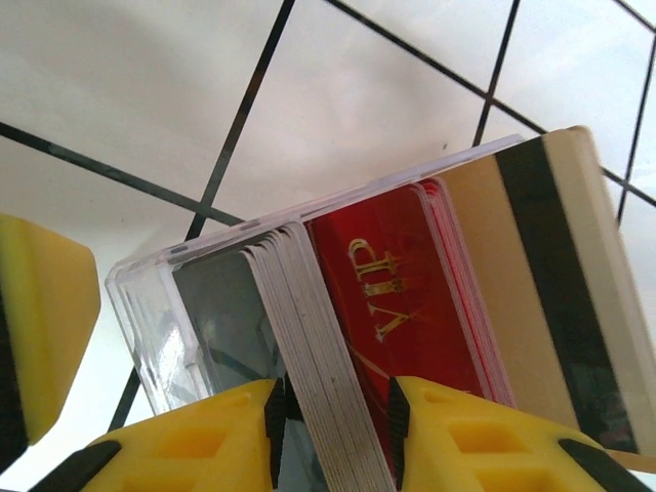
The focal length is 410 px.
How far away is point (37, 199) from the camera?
0.124 metres

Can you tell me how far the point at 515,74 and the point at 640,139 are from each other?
0.308 feet

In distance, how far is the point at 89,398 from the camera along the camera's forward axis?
125mm

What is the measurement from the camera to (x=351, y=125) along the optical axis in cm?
16.3

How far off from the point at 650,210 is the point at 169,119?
0.254 metres

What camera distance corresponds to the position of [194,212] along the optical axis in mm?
140

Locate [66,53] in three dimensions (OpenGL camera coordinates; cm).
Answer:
(-8.4, 6.3, -12.9)

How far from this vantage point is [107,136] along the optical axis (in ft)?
0.432

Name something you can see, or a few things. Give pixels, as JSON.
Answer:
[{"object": "red card", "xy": [410, 278]}]

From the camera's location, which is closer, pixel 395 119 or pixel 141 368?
pixel 141 368

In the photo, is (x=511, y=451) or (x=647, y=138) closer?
(x=511, y=451)

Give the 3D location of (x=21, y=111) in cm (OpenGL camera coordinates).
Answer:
(-9.5, 4.3, -12.4)

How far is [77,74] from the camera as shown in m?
0.130

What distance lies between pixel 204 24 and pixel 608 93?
0.696ft

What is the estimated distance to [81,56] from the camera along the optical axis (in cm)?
13.0

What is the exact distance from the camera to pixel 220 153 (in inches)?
5.68

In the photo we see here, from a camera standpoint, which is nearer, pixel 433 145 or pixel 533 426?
pixel 533 426

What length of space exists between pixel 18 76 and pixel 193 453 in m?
0.126
